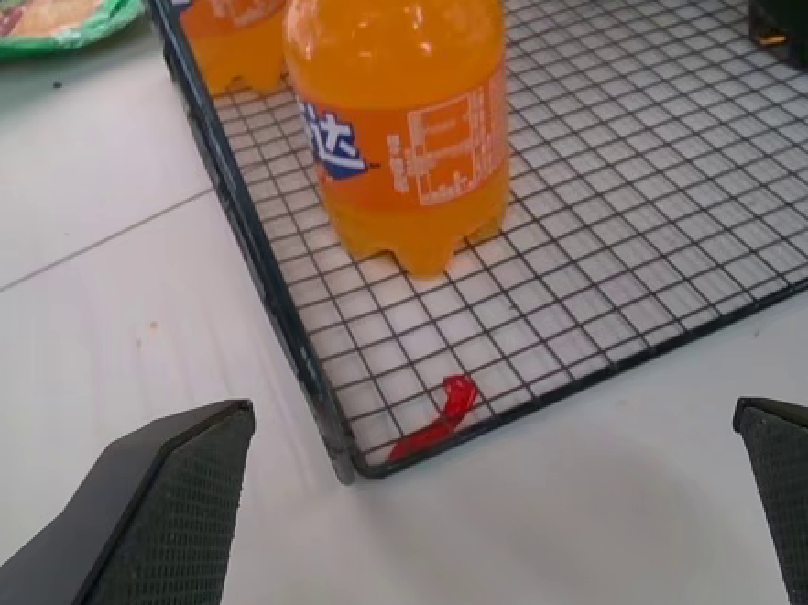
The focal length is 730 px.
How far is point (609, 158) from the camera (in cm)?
27.4
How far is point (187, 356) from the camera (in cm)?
23.3
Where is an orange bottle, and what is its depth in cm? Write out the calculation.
Pixel: (396, 85)
Edge pixels: (298, 99), (504, 76)
Apparent size = √((504 − 298)² + (99 − 76)²) = 207 px
True size ≈ 5.7 cm
Depth = focal length × true size / apparent size = 730 × 5.7 / 207 = 20.1 cm
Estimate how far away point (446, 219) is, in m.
0.22
